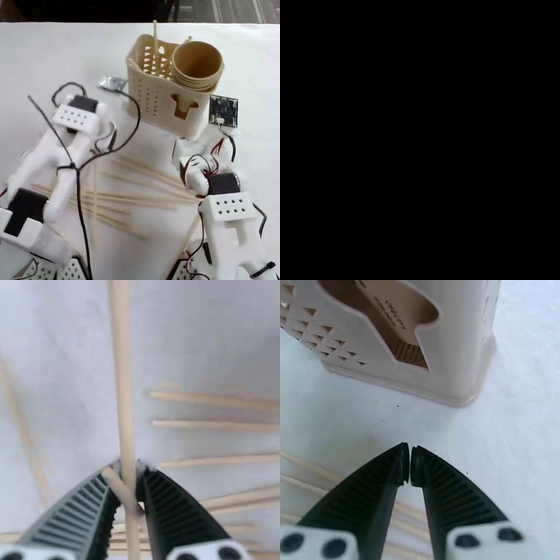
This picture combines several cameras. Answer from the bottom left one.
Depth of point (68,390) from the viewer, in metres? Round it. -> 0.14 m.
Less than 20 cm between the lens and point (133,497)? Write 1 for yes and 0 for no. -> 1
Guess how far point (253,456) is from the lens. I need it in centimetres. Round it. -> 16 cm.
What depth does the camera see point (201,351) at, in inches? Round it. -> 5 in.
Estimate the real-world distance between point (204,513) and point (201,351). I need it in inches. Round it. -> 3 in.
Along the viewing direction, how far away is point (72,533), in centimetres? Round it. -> 9 cm.
